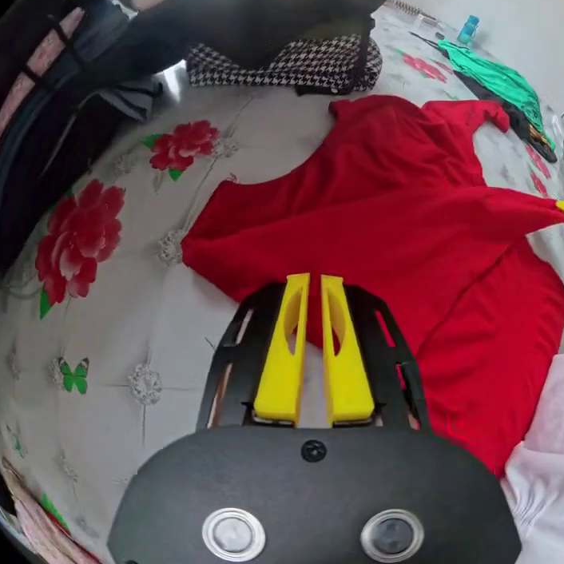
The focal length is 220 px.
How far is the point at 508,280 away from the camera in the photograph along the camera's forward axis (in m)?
0.199

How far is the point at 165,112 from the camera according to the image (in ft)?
0.817

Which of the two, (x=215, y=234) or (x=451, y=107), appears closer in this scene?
(x=215, y=234)

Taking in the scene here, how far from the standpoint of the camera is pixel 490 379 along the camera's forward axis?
17.5 centimetres

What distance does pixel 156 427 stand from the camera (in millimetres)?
168

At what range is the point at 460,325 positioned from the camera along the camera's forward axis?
18.2 centimetres

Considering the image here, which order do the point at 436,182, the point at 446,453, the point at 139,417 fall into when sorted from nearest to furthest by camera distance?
the point at 446,453, the point at 139,417, the point at 436,182

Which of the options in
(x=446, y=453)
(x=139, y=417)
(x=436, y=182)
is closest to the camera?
(x=446, y=453)

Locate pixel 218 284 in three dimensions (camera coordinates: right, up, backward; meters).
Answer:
(-0.056, -0.002, -0.197)

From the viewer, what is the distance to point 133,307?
0.192 metres

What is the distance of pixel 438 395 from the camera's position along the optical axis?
0.545 ft

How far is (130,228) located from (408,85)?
21.56 inches

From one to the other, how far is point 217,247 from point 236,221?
33 mm

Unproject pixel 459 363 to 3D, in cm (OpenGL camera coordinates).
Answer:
(18.0, -8.7, -17.5)

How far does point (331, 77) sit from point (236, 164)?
0.224 metres

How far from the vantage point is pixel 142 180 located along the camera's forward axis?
0.222 m

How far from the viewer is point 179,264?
202mm

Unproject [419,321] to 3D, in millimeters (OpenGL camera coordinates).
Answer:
(124, -37, -179)

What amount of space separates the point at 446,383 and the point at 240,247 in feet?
0.787

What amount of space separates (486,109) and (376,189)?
19.79 inches

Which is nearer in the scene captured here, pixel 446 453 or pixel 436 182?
pixel 446 453

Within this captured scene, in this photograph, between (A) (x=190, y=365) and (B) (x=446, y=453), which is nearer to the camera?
(B) (x=446, y=453)

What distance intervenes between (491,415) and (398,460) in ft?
0.917
